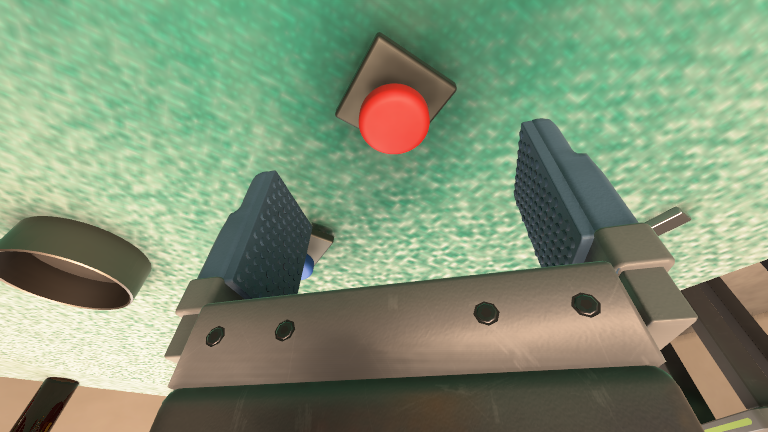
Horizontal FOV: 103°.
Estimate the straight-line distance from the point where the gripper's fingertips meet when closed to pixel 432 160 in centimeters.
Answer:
9.2

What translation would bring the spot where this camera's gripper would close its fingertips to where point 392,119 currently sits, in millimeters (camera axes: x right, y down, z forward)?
(-2, -33, 19)

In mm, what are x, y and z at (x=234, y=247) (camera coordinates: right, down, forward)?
(-49, 10, 99)

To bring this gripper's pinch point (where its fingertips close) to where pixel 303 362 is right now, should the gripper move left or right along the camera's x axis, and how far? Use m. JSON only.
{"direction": "left", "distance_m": 0.023}

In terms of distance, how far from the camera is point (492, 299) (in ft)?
0.201

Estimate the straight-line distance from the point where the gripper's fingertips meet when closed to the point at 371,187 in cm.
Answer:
10.6

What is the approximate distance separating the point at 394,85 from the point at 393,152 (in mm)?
34

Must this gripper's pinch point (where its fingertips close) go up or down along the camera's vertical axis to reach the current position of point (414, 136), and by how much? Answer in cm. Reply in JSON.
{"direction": "up", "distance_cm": 2.6}

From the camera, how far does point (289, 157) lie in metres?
0.215

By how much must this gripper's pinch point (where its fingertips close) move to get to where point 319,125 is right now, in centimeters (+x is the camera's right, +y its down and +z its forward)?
(-4.7, -4.4, 6.5)

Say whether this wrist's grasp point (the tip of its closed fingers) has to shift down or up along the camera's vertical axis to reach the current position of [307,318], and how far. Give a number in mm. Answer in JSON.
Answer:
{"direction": "down", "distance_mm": 37}

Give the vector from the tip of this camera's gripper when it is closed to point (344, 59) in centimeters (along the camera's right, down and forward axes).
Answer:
(-2.8, -7.0, 3.5)

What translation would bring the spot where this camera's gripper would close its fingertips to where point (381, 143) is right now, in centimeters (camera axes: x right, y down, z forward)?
(-0.8, -2.4, 2.9)

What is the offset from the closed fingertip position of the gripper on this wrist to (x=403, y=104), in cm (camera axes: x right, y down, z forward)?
(0.3, -3.8, 1.3)

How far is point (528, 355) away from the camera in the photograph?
0.175ft

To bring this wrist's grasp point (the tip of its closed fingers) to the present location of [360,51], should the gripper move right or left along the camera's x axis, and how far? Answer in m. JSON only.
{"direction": "left", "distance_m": 0.019}

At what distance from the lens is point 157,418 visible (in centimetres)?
6.1

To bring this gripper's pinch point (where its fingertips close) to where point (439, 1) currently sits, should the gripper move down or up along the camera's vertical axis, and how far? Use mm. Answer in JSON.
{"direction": "up", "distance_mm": 87}

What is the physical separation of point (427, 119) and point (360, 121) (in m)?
0.033
